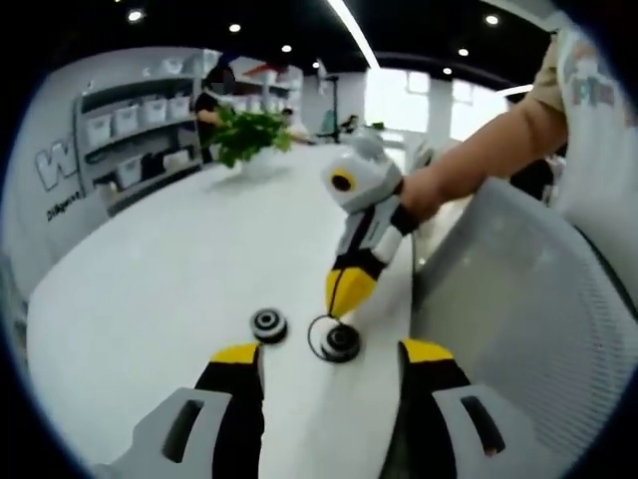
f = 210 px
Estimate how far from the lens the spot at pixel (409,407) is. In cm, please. 6.3 centimeters.
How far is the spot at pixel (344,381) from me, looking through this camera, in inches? 7.2 inches.
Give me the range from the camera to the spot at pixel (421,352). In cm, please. 8.5 centimeters.
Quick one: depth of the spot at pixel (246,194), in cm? 65.5 centimeters.
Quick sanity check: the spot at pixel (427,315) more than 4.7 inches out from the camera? Yes.
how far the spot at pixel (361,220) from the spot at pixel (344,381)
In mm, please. 177 millimeters.
